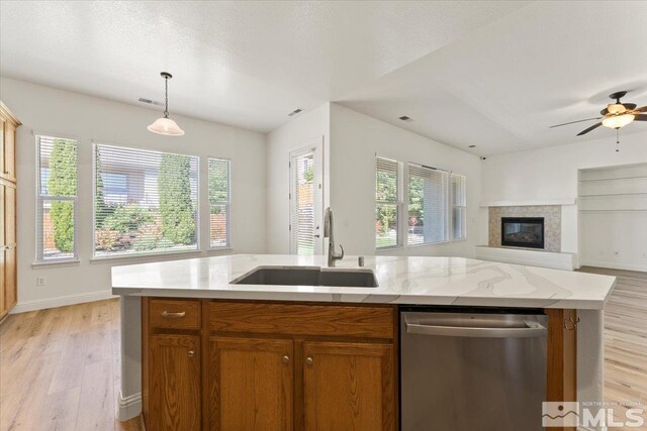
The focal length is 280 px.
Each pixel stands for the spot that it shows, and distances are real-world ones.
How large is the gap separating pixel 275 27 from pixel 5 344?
3.70 metres

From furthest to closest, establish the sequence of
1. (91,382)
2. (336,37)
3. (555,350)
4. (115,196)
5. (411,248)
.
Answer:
(411,248)
(115,196)
(336,37)
(91,382)
(555,350)

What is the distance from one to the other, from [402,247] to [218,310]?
14.2 ft

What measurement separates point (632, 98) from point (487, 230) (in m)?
4.29

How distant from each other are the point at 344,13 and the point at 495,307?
2248mm

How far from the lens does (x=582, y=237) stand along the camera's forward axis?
660 cm

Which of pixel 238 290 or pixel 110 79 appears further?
pixel 110 79

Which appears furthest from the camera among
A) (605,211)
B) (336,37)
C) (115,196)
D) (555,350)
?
(605,211)

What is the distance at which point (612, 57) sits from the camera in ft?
9.01

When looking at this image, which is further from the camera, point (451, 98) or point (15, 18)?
point (451, 98)

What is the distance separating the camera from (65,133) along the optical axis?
11.7 feet

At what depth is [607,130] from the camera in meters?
5.31

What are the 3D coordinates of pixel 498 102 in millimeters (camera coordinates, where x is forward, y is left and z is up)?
(3879, -2457, 1586)

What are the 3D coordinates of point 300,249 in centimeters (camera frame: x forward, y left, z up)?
(452, 37, -56)

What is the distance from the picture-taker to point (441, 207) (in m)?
6.23

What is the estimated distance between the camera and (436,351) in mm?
1143

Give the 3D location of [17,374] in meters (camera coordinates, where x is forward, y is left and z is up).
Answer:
(2.05, 2.27, -1.19)

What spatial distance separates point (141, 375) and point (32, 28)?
2.93 meters

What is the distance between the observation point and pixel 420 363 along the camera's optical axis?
1.15 meters

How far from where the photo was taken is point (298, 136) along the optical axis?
4.49m

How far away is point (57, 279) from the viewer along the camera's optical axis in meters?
3.52

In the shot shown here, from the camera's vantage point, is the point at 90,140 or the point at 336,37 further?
the point at 90,140

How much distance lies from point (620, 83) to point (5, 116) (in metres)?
6.91
